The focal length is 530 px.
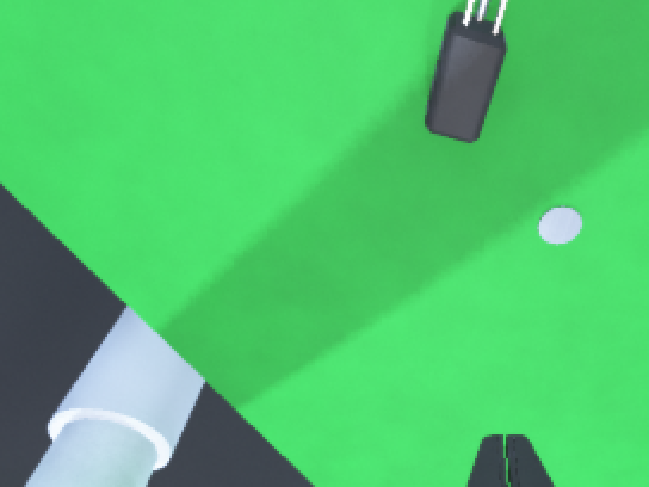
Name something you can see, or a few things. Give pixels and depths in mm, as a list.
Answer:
- plug (466, 68): 230 mm
- coin (559, 225): 290 mm

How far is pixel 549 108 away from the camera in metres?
0.26

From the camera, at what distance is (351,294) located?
35.3 cm

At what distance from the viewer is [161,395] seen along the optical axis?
47.0 centimetres

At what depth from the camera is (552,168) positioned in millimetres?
274

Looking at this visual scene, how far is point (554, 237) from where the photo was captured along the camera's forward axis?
0.966 feet

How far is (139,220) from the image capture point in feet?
1.15

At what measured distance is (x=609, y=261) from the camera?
11.71 inches
